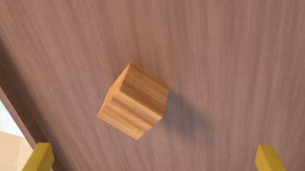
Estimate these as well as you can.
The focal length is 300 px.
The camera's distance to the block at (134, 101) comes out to 15.3 centimeters.
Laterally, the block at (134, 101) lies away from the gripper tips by 1.0 centimeters left.
